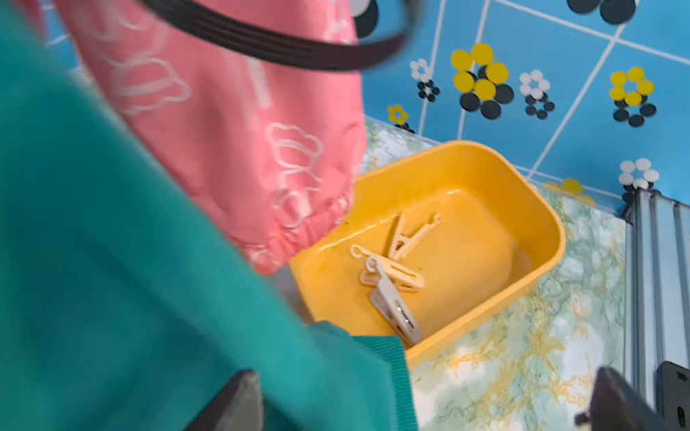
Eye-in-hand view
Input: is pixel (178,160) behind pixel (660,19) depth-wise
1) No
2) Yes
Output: 1
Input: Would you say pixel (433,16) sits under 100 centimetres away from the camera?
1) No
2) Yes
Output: 2
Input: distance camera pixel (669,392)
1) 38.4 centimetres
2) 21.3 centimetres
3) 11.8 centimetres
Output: 1
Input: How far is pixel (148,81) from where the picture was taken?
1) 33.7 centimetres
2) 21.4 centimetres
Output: 2
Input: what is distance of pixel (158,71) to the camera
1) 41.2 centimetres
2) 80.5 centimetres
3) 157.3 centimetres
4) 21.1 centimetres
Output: 4
